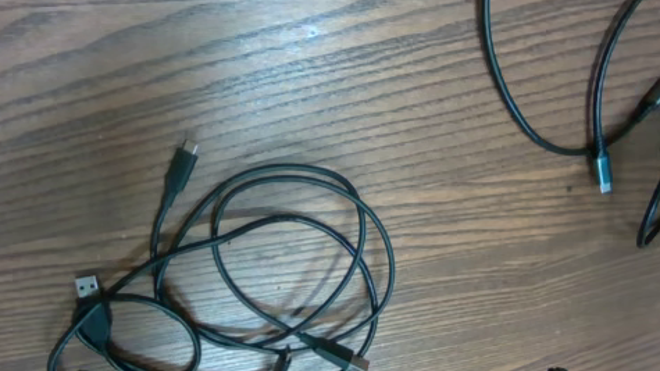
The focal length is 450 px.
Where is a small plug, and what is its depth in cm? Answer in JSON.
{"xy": [328, 349], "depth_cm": 29.8}
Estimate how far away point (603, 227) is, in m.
0.356
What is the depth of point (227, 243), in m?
0.287
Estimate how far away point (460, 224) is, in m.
0.323
